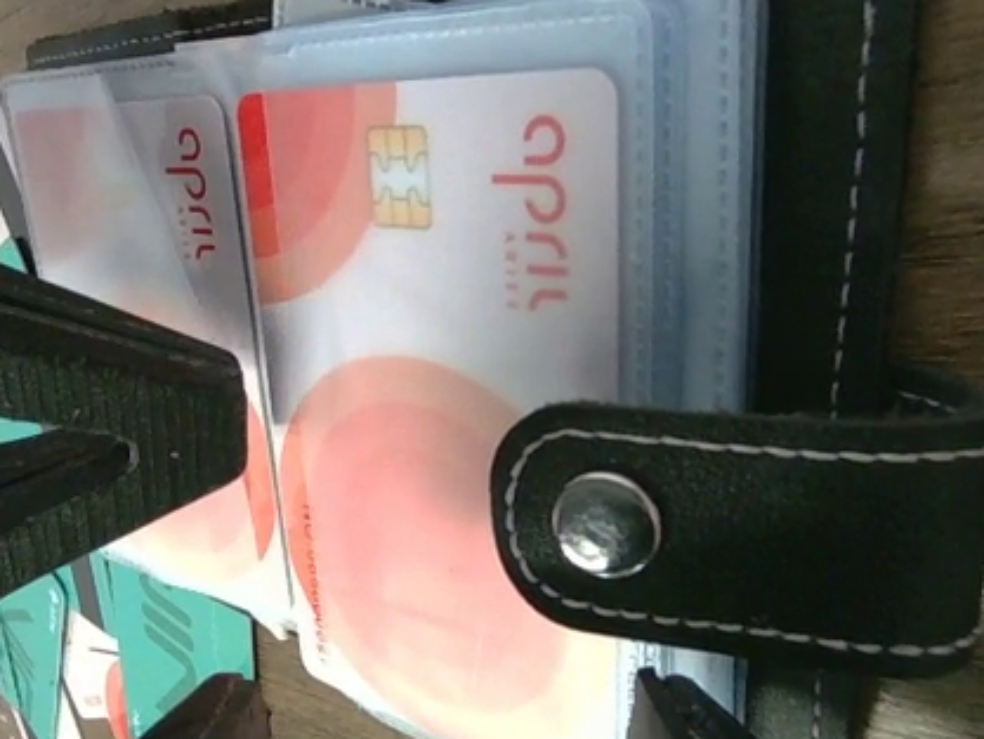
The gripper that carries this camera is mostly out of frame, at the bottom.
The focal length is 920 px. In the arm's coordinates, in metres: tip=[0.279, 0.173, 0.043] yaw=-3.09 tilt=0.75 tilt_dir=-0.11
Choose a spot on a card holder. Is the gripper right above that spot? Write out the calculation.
Card holder: at (834, 437)
Spot straight below the gripper: (549, 657)
Error right in the image ≈ 0.031 m
Error up in the image ≈ 0.037 m
Image right, in the arm's axes = (cos(yaw), sin(yaw)) = (cos(-3.09), sin(-3.09)) = (-0.999, -0.052)
Image up, in the arm's axes = (-sin(yaw), cos(yaw)) = (0.052, -0.999)
Move = error right × image right + error up × image up = 0.031 × (-0.999, -0.052) + 0.037 × (0.052, -0.999) = (-0.029, -0.039) m
Goal = tip + move = (0.279, 0.173) + (-0.029, -0.039) = (0.250, 0.134) m
Length of the move = √((-0.029)² + (-0.039)²) = 0.049 m
Lined up (within 0.02 m)? 0.049 ≥ 0.02, so no
